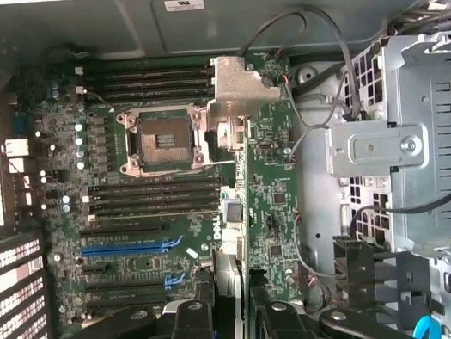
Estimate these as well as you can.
Input: Is the CPU socket more than 4 cm in width? Answer in JSON.
Output: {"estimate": true}
Input: the spot where the motherboard seen at (146, 188) is: what camera-relative move (left/right, up/down, forward/back) gets the CPU socket seen at (165, 143) there? In centimetres, please. Use signs: + is right and up and forward. Answer in JSON.
Output: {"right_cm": -2.1, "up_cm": -5.0, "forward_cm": 0.1}
